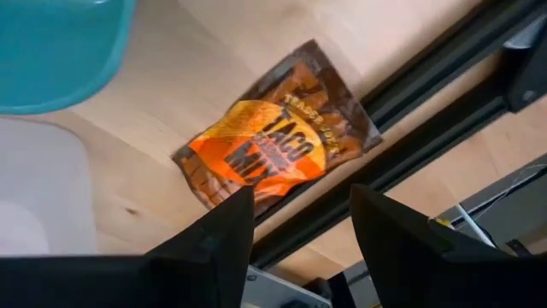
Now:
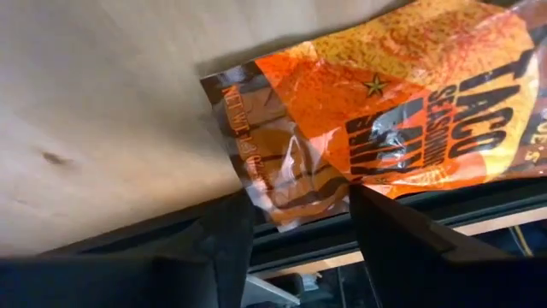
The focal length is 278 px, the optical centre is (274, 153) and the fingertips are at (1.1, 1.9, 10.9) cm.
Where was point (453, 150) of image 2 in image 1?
[290, 157]
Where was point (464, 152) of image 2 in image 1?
[298, 157]
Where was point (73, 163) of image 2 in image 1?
[138, 212]
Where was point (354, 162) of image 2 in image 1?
[243, 176]
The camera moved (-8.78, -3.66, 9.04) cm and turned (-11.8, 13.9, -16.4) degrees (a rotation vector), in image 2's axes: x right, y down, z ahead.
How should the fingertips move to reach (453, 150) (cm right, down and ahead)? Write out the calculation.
Same point in image 1: (290, 157)
Lens distortion: small
Corrected for the turn = (290, 157) rotated by (11.8, -13.9, 16.4) degrees = (229, 94)
Disparity in x = 229 − 453 = -224 px
Pixels from centre = 229 − 274 = -45 px
Depth = (focal length × move right − pixels from centre × move ahead) ÷ disparity = (278 × (-8.78) − (-45) × 9.04) ÷ (-224) = (-2440.84 − (-406.8)) ÷ (-224) = -2034.04 ÷ (-224) = 9.1 cm
Right of the camera = (x − centre x) × depth ÷ focal length = (453 − 274) × 9.1 ÷ 278 = 5.9 cm
Down from the camera = (y − centre y) × depth ÷ focal length = (150 − 153) × 9.1 ÷ 278 = -0.1 cm
Offset = (right, down, depth) − fingertips = (5.9, -0.1, 9.1) − (1.1, 1.9, 10.9) = (4.8, -2.0, -1.8) cm
Is that point where the fingertips would close? no
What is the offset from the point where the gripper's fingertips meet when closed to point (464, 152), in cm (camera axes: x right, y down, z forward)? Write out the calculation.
Same point in image 1: (298, 157)
Lens distortion: small
Corrected for the turn = (298, 157) rotated by (11.8, -13.9, 16.4) degrees = (237, 96)
Disparity in x = 237 − 464 = -227 px
Pixels from centre = 237 − 274 = -37 px
Depth = (focal length × move right − pixels from centre × move ahead) ÷ disparity = (278 × (-8.78) − (-37) × 9.04) ÷ (-227) = (-2440.84 − (-334.48)) ÷ (-227) = -2106.36 ÷ (-227) = 9.3 cm
Right of the camera = (x − centre x) × depth ÷ focal length = (464 − 274) × 9.3 ÷ 278 = 6.4 cm
Down from the camera = (y − centre y) × depth ÷ focal length = (152 − 153) × 9.3 ÷ 278 = 0.0 cm
Offset = (right, down, depth) − fingertips = (6.4, 0.0, 9.3) − (1.1, 1.9, 10.9) = (5.3, -1.9, -1.6) cm
Is that point where the fingertips would close? no
